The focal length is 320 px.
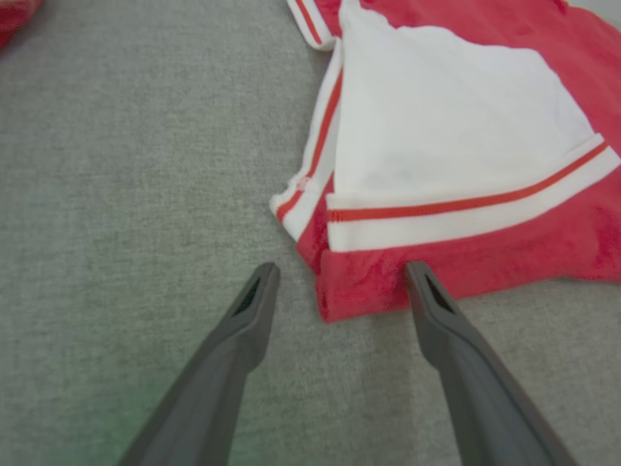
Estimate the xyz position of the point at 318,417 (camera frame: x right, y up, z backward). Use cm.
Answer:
(0.2, -5.2, -8.6)

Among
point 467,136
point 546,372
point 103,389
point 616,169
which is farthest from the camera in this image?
point 616,169

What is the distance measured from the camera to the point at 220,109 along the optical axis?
128 mm

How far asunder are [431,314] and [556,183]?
0.10 m

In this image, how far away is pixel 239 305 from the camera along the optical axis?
85 mm

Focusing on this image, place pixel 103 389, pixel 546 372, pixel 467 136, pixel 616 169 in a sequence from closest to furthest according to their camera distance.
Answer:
pixel 103 389 → pixel 546 372 → pixel 467 136 → pixel 616 169

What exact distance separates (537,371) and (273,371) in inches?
3.65

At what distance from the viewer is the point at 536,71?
155 mm

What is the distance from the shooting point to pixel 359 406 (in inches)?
3.49

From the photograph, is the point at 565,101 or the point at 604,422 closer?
the point at 604,422

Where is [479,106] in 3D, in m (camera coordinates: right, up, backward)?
(0.075, 0.056, -0.135)

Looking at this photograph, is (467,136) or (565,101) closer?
(467,136)

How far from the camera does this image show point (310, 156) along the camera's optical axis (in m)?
0.12

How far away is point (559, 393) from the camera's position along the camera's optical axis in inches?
3.97

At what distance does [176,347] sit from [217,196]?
0.05 meters

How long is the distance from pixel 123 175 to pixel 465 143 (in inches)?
4.96

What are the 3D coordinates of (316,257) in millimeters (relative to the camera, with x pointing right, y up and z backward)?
(2, -8, -102)

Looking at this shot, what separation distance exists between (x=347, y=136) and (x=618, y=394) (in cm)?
14.2

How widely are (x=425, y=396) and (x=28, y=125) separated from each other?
0.16 meters

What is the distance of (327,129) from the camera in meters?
0.12

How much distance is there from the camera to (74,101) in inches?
4.72

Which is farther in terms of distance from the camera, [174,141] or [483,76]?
[483,76]

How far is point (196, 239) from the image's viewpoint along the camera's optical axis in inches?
4.01
